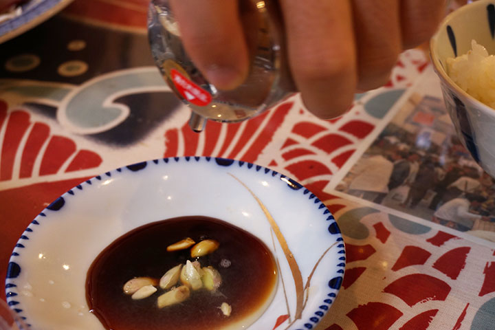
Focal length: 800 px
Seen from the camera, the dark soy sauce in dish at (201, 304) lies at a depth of 24.7 cm.
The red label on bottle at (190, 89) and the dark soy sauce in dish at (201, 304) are 6.8 cm apart.
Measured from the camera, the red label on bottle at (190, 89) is 22.4 cm away.
